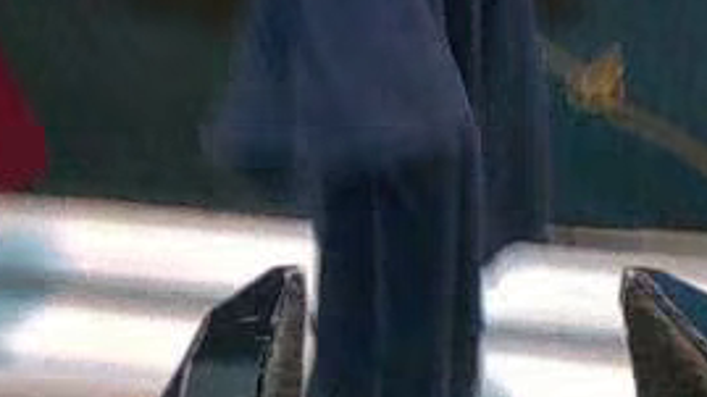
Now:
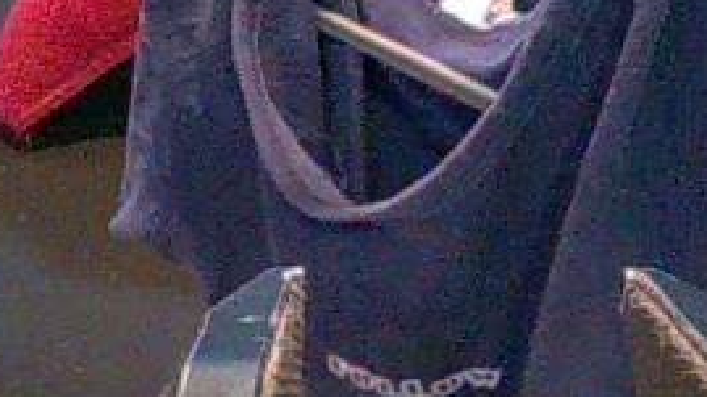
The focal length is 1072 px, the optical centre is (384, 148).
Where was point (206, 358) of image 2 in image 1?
on the gripper
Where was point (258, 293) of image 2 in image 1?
on the gripper
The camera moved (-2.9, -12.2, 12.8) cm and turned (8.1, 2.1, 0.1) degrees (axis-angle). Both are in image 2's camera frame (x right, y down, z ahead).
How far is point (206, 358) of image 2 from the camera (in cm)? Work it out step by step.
Match in image 1: it moves with the camera, so can't triangulate
Depth ≈ 9.0 cm
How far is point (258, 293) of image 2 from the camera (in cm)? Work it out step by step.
Match in image 1: it moves with the camera, so can't triangulate
Depth ≈ 10.5 cm
